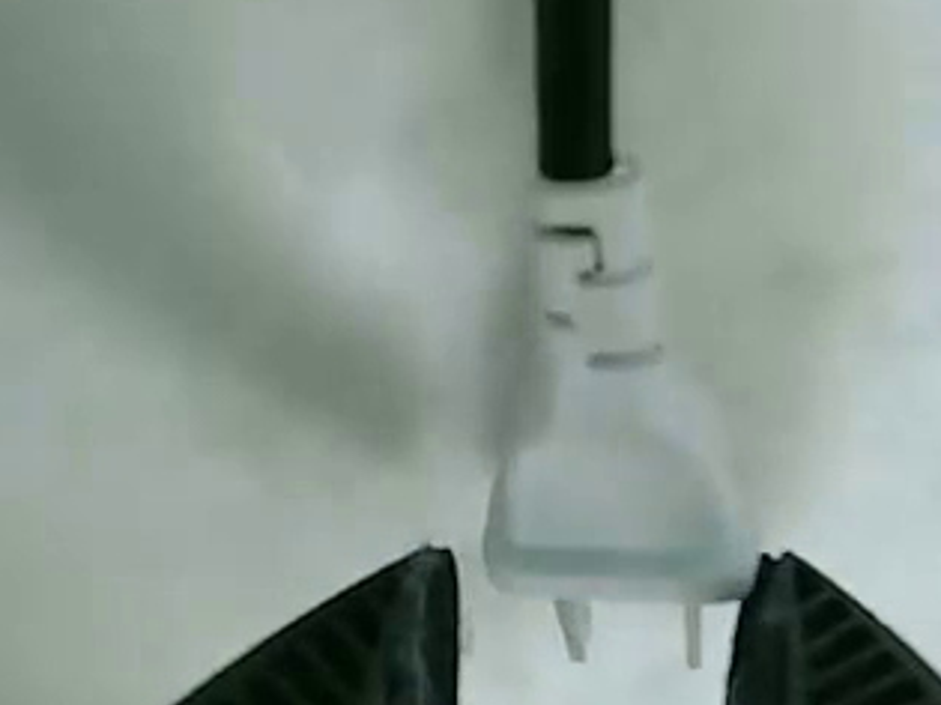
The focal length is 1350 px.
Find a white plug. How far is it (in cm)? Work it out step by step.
Location: (613, 500)
Opposite edges: (505, 461), (704, 397)
Size in the image = √((704 - 505)² + (461 - 397)²) = 209 px
Actual size ≈ 1.9 cm
Depth = focal length · actual size / size in the image = 1350 · 1.9 / 209 = 12.3 cm
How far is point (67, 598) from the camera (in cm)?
15.3
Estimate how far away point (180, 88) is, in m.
0.106
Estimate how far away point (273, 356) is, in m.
0.124
